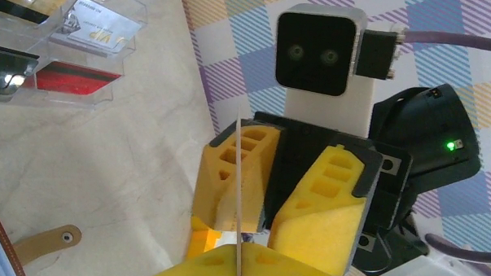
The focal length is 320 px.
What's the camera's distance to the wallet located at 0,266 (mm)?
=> 254
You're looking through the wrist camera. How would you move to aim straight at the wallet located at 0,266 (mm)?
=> left by 189, down by 129
